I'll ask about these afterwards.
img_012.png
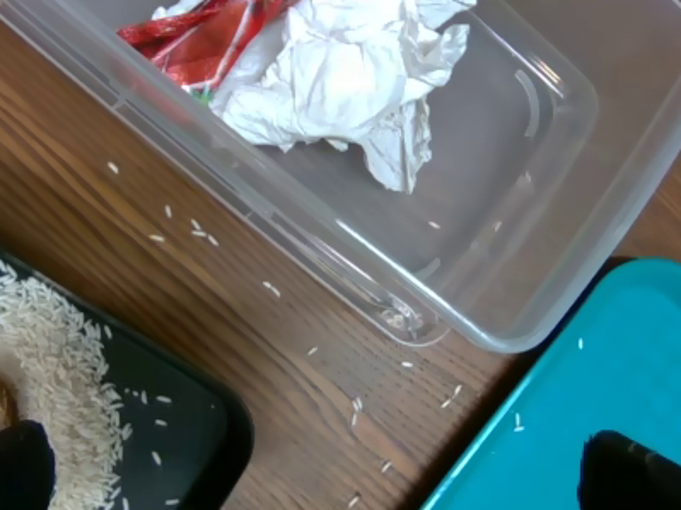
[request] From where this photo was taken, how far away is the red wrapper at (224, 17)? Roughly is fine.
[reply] Around 239 millimeters.
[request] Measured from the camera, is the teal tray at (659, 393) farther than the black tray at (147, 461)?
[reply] Yes
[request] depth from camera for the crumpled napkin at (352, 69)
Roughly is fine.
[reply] I'd estimate 255 millimeters.
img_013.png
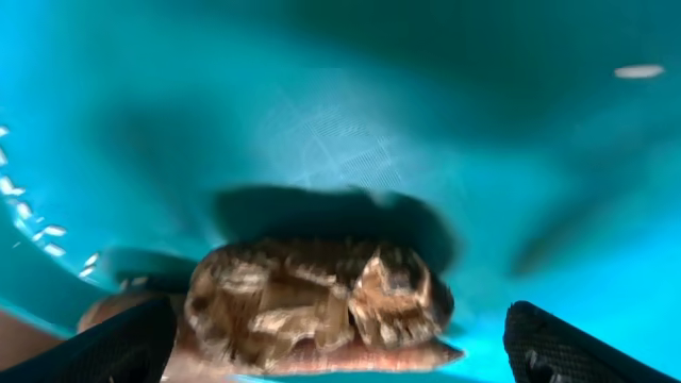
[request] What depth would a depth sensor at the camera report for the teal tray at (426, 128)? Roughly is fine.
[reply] 77 millimeters.
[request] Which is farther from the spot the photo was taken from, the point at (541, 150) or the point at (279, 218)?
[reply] The point at (279, 218) is more distant.
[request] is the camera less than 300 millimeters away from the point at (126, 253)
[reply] Yes
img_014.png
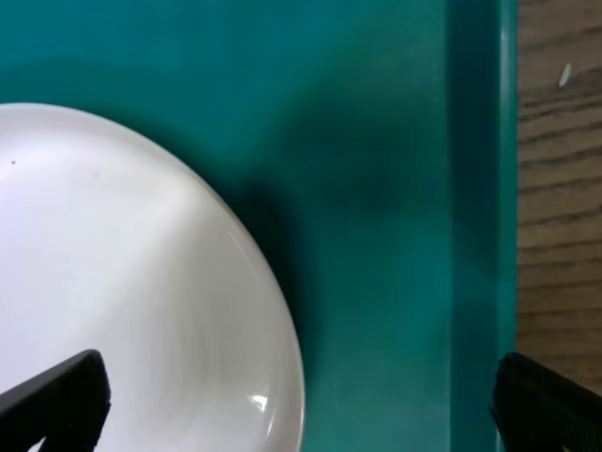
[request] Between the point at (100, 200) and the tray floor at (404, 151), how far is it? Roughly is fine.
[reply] Around 112 millimeters.
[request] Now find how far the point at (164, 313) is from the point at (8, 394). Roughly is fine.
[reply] Approximately 87 millimeters.
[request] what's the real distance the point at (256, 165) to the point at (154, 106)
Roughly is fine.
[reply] It's about 43 millimeters.
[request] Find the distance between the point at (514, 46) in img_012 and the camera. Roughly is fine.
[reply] I'd say 317 millimeters.
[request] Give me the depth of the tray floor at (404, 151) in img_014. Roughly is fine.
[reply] 133 millimeters, roughly.
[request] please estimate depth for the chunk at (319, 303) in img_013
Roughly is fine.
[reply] 91 millimeters, roughly.
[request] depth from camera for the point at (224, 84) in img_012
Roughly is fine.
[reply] 257 millimeters, roughly.
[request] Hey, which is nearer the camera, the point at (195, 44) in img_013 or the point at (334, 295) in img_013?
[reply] The point at (195, 44) in img_013.
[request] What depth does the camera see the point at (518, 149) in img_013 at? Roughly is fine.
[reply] Depth: 78 millimeters.
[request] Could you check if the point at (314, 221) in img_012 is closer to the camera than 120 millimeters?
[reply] No
